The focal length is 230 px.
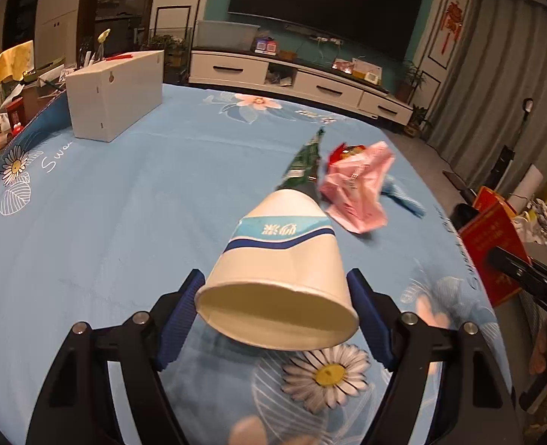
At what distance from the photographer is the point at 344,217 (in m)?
0.26

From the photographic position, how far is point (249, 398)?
0.409ft

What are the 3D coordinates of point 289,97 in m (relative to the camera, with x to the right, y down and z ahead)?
(0.128, -1.024, 1.706)

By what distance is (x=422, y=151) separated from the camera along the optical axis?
1.91m

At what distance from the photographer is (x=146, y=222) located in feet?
0.67

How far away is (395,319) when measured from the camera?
0.07 meters

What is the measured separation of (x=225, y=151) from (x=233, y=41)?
166.1 centimetres

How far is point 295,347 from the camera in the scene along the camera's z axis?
11.0 cm

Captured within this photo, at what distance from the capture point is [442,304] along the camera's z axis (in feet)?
0.68

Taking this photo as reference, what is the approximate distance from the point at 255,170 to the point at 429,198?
0.33m

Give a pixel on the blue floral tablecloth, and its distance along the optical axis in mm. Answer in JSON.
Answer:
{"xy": [134, 204], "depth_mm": 214}

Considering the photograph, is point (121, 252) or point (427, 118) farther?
point (427, 118)

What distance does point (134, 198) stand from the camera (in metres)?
0.22

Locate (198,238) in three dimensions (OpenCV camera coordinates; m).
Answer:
(-0.070, 0.015, 0.207)

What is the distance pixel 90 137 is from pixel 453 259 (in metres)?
0.59

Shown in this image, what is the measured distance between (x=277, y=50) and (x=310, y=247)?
192.4 centimetres

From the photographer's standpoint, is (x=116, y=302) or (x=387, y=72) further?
(x=387, y=72)

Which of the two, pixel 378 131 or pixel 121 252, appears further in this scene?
pixel 378 131
